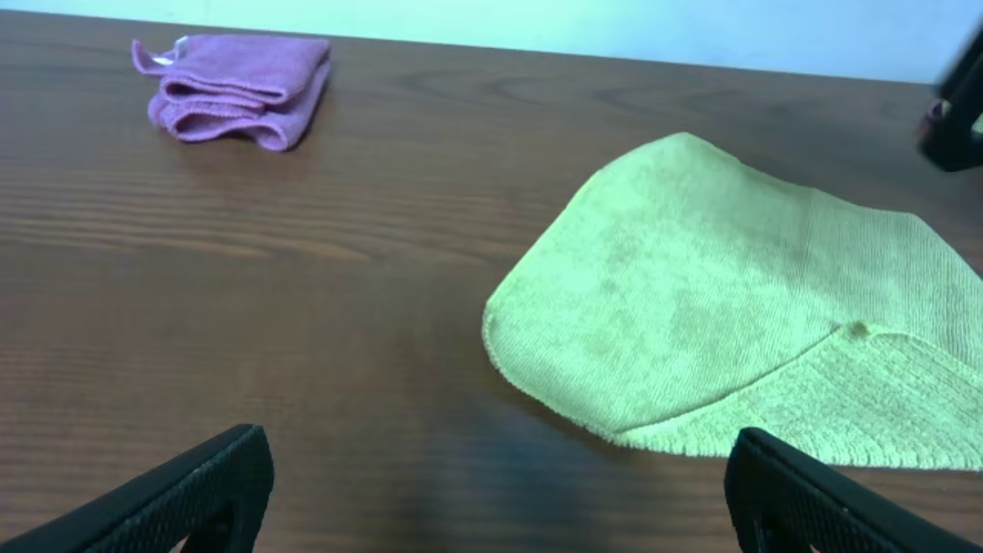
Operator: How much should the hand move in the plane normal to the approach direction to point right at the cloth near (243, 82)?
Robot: Lining the jaws up with the cloth near (243, 82) requires a translation of 18.6cm left and 4.1cm up.
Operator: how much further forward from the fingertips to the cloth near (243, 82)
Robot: The forward offset of the cloth near (243, 82) from the gripper's fingertips along the approach axis is 32.1cm.
